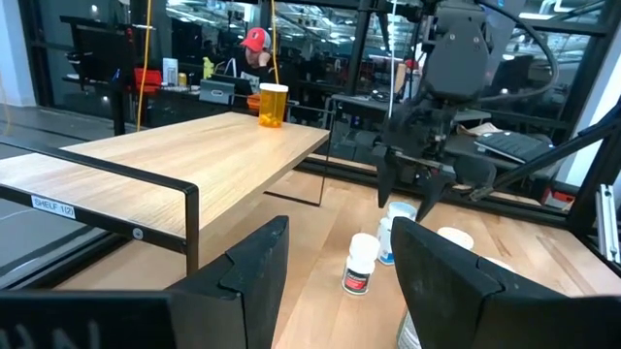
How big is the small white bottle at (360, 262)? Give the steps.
Physical size: about 7.3 cm
Opposite edges: (353, 293), (367, 234)
Size in the image = sqrt((367 - 353)^2 + (293 - 234)^2) = 61 px
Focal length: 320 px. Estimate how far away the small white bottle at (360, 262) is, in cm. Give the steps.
Depth = focal length * physical size / size in the image = 320 * 7.3 / 61 = 38.3 cm
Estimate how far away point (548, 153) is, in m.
0.616
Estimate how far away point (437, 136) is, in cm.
38.2
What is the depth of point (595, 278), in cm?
48.8
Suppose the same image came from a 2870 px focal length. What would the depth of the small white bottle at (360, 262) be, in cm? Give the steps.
Depth = focal length * physical size / size in the image = 2870 * 7.3 / 61 = 343.5 cm
